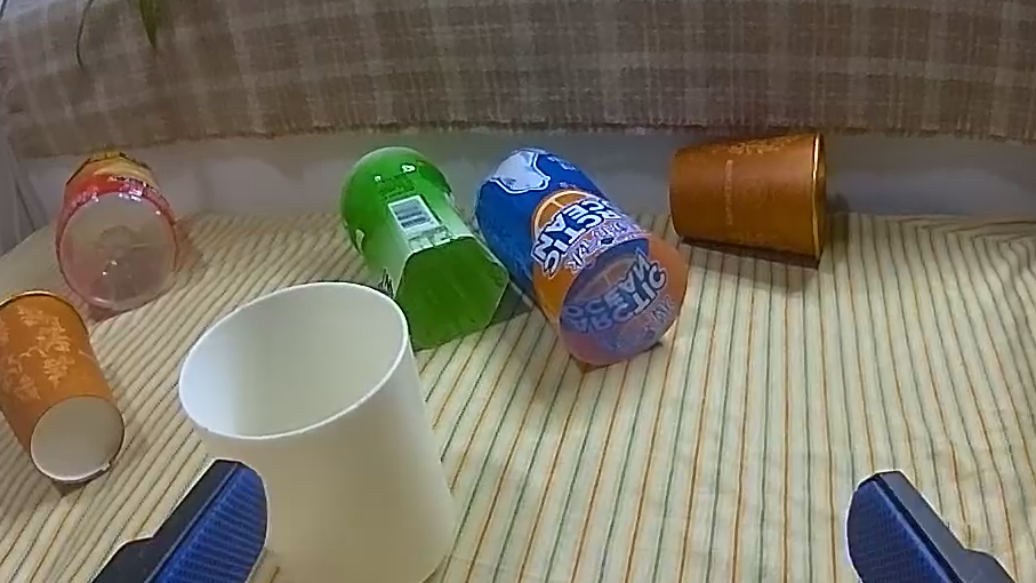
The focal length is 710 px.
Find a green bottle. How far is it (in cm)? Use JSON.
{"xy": [403, 223], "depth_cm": 34.4}
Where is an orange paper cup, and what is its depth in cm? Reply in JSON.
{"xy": [34, 357], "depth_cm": 26.7}
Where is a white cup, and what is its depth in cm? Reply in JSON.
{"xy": [302, 388], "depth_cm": 24.0}
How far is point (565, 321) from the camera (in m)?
0.306
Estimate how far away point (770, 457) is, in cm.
27.3
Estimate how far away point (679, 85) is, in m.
0.399
